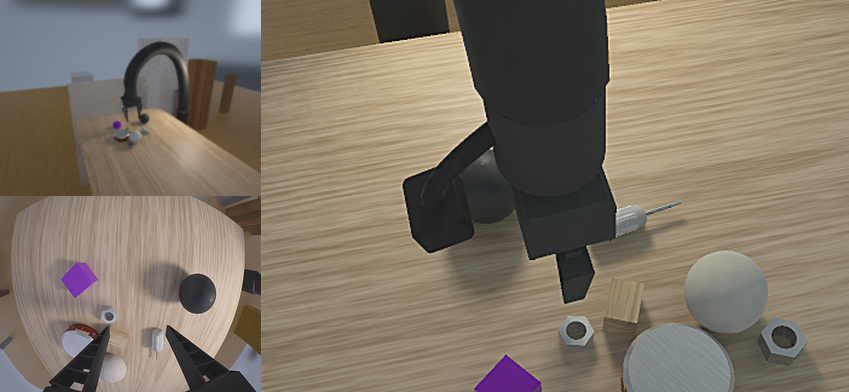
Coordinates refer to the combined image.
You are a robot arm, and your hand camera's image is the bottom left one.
In the photo, does the block near (118, 336) appear to the left of the hand? Reply YES or NO. YES
gripper-frame offset to the screwdriver (inches)? Round it. right 2 inches, then down 2 inches, then forward 2 inches
What's the left-right, up-down, front-back correction to get the jaws on the can (inches)? Round it. left 4 inches, then down 1 inch, then forward 1 inch
